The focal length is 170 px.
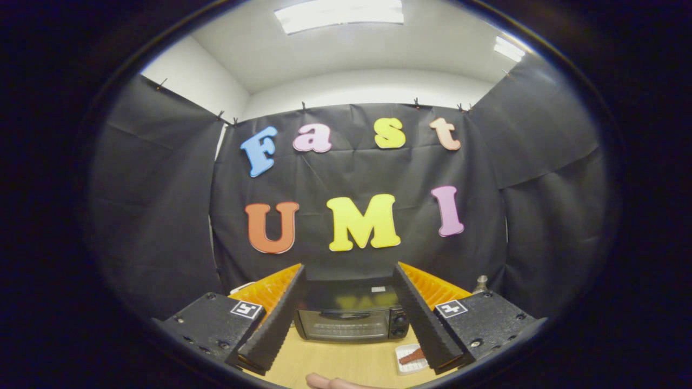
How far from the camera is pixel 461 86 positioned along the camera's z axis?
137.6 centimetres

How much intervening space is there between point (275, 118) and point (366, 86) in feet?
3.592

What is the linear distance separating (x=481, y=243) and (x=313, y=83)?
234.4 cm

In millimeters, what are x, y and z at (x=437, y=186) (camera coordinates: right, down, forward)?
(469, -69, 857)

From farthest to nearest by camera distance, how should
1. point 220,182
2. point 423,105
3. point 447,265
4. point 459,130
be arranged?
point 423,105, point 459,130, point 220,182, point 447,265

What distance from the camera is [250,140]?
0.958 m

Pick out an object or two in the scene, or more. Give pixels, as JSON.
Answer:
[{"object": "black toaster oven", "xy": [350, 316]}, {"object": "wooden table", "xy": [335, 362]}]

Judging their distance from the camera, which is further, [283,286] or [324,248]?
[324,248]

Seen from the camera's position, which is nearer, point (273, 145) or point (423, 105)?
point (273, 145)

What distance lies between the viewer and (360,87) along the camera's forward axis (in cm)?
146.8

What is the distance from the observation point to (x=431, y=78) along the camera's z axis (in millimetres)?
1438

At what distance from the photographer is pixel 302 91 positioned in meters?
1.553

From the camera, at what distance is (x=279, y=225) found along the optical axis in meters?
0.819

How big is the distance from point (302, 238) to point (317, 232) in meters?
0.085

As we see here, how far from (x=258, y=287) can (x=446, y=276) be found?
3.094ft

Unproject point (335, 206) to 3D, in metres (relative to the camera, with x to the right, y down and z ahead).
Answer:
(-0.076, 0.050, 0.858)

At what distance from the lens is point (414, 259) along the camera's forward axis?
0.760 meters

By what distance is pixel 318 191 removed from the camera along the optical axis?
0.880 m
